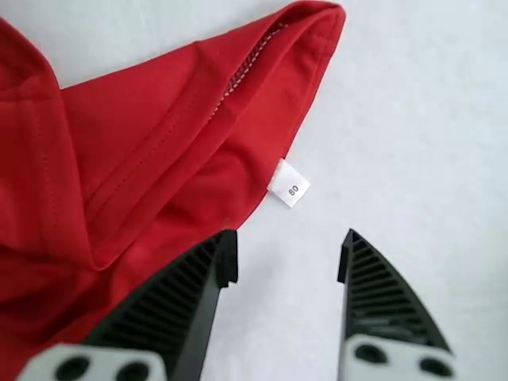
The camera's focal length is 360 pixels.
What would the coordinates of the small white label be in the camera's reference frame (x right, y down, z forward), in mm?
(15, -3, 160)
